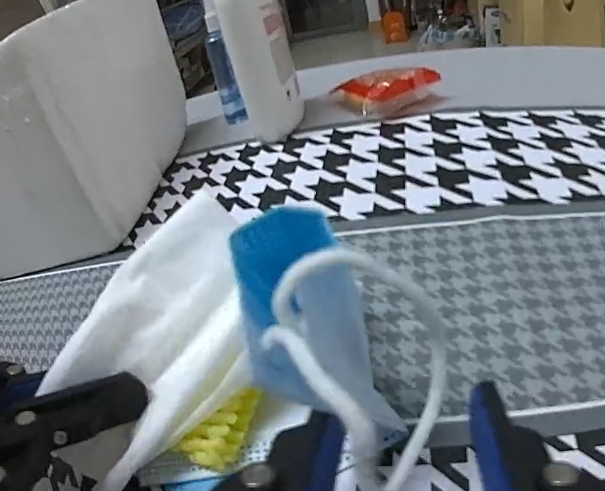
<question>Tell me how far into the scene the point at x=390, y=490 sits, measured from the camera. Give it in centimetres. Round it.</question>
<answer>11 cm.</answer>
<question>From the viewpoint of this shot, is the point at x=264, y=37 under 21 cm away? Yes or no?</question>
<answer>No.</answer>
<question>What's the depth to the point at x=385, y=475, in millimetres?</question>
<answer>123 mm.</answer>
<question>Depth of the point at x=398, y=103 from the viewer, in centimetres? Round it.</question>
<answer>30 cm.</answer>
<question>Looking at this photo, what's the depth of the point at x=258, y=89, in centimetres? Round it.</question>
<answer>30 cm.</answer>
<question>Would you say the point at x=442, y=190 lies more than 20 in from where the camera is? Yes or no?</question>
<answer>No.</answer>
